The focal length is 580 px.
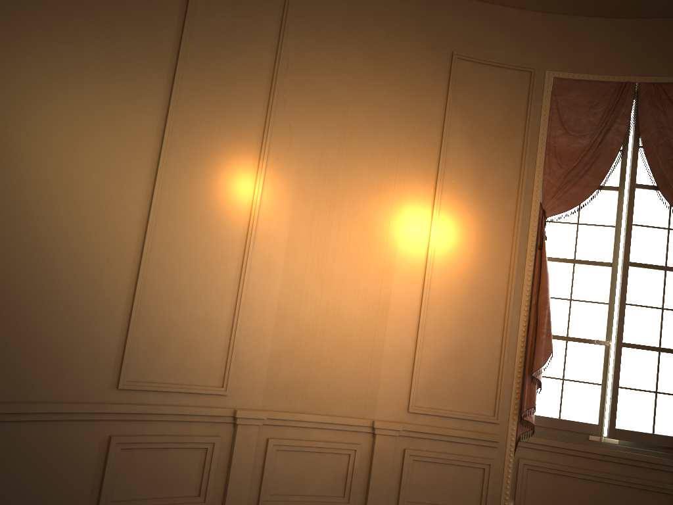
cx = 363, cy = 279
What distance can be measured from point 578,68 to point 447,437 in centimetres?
307

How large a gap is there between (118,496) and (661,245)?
4150 millimetres

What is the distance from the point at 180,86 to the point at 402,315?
217 centimetres

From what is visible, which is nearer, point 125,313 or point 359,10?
point 125,313

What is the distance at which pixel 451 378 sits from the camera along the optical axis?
4361 millimetres

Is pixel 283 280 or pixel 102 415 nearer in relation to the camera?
pixel 102 415

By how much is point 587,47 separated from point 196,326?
3.71m

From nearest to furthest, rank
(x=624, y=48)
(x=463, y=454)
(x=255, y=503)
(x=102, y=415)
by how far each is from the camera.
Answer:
(x=102, y=415)
(x=255, y=503)
(x=463, y=454)
(x=624, y=48)

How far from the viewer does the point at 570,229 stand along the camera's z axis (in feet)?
15.5

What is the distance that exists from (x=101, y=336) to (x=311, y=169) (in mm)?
1787

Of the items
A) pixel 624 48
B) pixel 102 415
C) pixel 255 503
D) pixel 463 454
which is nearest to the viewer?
pixel 102 415

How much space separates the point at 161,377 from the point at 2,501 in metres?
0.99

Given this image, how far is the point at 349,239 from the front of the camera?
13.9 feet

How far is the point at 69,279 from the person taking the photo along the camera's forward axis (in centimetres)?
310

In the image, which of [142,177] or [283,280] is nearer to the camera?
[142,177]

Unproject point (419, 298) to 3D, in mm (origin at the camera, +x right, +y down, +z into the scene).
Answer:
(422, 146, 4375)

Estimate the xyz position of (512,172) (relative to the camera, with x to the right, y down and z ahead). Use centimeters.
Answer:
(117, -84, 457)

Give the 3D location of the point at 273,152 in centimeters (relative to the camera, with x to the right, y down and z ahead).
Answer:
(-61, -87, 399)

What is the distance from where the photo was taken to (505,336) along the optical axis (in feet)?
14.5

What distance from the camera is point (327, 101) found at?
4.22 metres

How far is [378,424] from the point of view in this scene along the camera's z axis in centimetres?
414

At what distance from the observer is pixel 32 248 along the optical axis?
294cm

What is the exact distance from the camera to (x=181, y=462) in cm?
359
